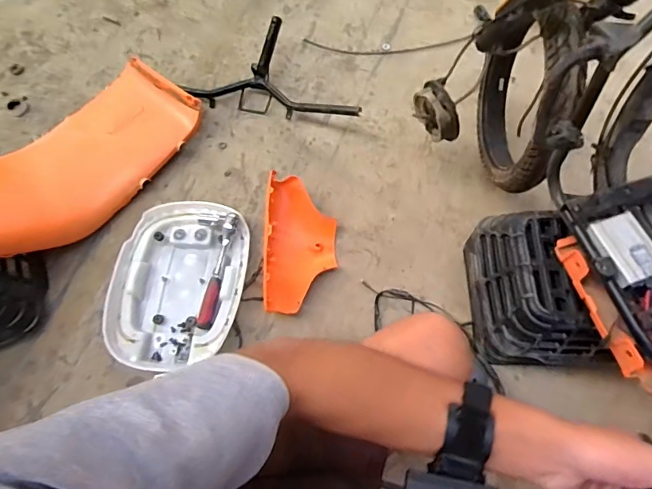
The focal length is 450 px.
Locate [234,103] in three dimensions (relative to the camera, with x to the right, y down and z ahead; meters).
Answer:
(-0.233, -0.361, 1.148)

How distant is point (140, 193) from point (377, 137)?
56.7cm

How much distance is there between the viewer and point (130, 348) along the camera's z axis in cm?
87.7

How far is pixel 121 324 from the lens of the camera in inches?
34.95

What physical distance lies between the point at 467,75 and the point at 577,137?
705mm

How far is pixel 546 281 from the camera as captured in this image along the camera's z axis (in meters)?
0.711

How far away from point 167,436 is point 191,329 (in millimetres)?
653

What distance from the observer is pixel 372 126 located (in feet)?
3.665

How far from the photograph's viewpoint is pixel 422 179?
104.2 cm

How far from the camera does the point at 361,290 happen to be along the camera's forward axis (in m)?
0.940

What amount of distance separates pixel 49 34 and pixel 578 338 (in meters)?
1.422

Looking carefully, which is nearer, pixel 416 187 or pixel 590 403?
pixel 590 403

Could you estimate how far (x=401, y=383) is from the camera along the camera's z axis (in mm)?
361

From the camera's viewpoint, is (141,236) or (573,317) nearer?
(573,317)

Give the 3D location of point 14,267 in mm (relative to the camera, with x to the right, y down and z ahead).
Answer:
(-597, 44, 882)

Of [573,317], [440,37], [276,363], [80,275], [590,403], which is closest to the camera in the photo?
[276,363]

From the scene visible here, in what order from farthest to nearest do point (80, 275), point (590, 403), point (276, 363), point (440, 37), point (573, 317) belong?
point (440, 37)
point (80, 275)
point (590, 403)
point (573, 317)
point (276, 363)

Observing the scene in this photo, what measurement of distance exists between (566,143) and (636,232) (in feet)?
0.586

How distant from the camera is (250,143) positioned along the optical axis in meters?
1.097

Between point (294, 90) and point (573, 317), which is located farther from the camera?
point (294, 90)

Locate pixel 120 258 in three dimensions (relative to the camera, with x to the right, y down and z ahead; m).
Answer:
(-0.419, 0.028, 0.935)

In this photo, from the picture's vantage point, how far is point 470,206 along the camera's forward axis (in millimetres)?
1010

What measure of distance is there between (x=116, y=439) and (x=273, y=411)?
0.116m
